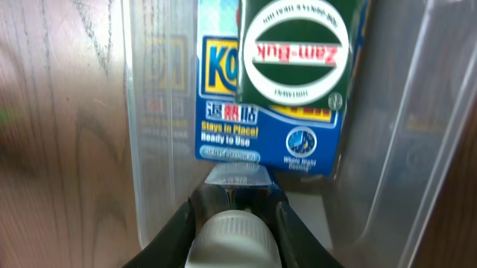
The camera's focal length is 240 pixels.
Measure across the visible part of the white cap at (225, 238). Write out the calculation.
True span ~ 2.5 cm
Opposite edges: (195, 238), (273, 238)
Span in pixels = 273 - 195 = 78 px
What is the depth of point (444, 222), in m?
0.20
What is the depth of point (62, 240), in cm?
29.0
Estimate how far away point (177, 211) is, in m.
0.08
